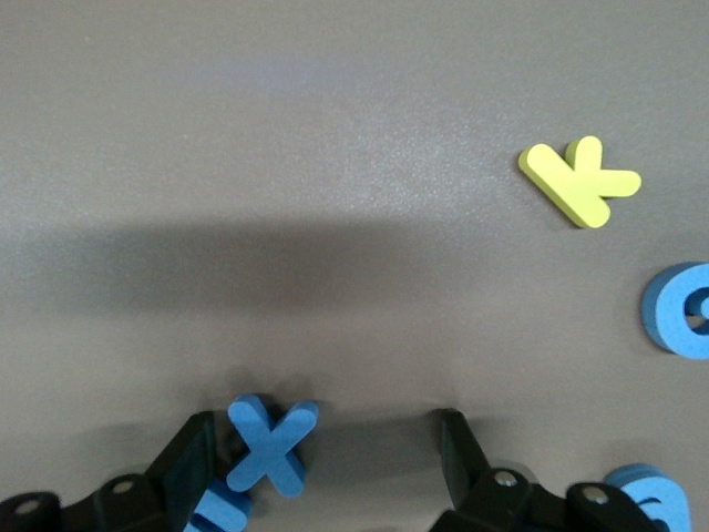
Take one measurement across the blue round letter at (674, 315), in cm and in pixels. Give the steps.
Physical span ≈ 2.8 cm
Edges: (674, 265), (674, 353)
Apparent span = 353 - 265 = 88 px
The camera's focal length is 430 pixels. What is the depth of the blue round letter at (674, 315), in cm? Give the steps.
Distance from the camera = focal length * physical span / apparent span = 430 * 2.8 / 88 = 13.7 cm
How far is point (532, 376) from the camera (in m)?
0.144
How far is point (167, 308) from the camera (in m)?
0.139
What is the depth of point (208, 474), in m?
0.143
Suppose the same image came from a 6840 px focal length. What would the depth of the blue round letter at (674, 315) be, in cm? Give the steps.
Distance from the camera = focal length * physical span / apparent span = 6840 * 2.8 / 88 = 217.6 cm
